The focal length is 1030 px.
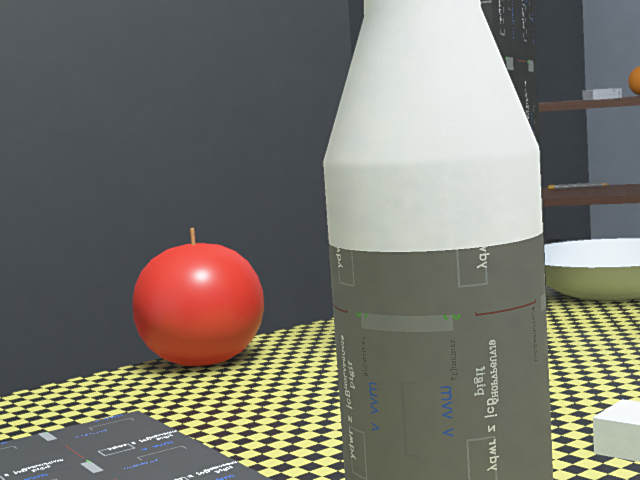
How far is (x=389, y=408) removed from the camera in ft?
0.892

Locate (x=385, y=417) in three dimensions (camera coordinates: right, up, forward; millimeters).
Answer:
(17, -47, 273)

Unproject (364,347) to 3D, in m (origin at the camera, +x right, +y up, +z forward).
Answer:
(0.012, -0.029, 0.275)

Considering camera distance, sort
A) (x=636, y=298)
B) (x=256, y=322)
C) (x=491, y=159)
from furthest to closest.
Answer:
(x=636, y=298) → (x=256, y=322) → (x=491, y=159)

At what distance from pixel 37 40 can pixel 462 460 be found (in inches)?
30.26

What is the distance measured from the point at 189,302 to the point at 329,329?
144mm

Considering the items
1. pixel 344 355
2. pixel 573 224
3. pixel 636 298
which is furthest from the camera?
pixel 573 224

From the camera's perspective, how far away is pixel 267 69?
1098mm

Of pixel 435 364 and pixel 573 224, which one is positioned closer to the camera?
pixel 435 364

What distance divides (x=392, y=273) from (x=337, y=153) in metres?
0.036

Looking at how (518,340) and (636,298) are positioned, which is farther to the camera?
(636,298)

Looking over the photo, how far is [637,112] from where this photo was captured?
4623 millimetres

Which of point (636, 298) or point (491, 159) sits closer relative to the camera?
point (491, 159)

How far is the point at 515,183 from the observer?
26.6 cm

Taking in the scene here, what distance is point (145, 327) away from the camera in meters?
0.612

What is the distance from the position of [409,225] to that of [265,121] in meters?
0.851

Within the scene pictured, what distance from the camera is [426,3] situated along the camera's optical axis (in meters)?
0.267

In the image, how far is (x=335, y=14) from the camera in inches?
45.35

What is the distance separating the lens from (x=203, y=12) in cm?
104.4

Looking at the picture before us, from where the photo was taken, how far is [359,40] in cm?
28.0

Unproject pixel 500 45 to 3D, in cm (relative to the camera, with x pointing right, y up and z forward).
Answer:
(9.8, 10.5, 55.4)

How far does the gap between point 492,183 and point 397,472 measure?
0.265 ft

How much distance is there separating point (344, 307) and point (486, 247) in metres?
0.043
